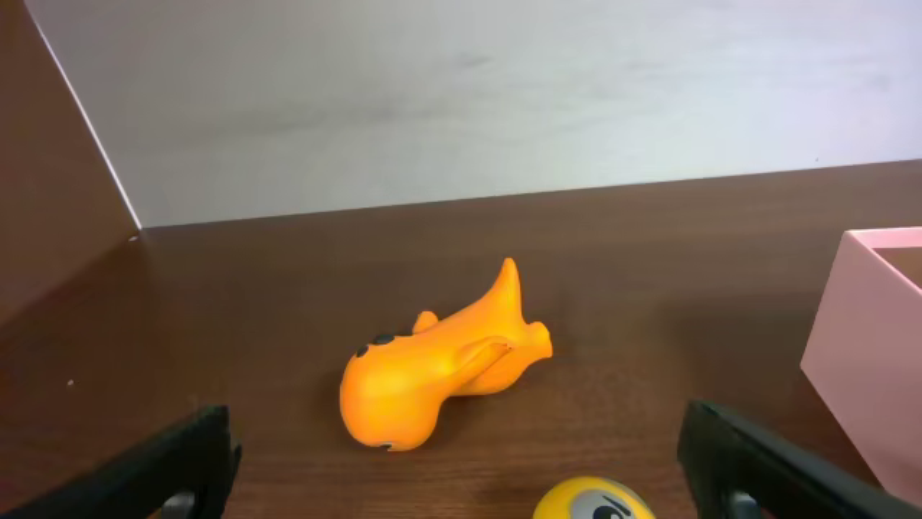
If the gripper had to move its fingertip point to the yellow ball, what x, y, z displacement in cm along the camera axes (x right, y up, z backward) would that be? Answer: (5.2, -6.6, -10.0)
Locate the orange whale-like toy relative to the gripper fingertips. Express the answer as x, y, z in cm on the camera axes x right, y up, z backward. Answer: (0.2, -2.2, -18.7)
